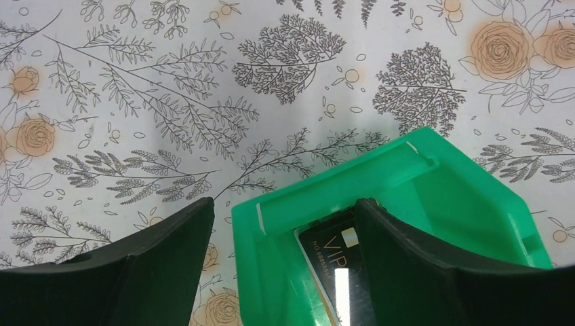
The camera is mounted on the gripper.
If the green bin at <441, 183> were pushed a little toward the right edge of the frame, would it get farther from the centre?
yes
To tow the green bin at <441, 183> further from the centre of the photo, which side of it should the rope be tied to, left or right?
right
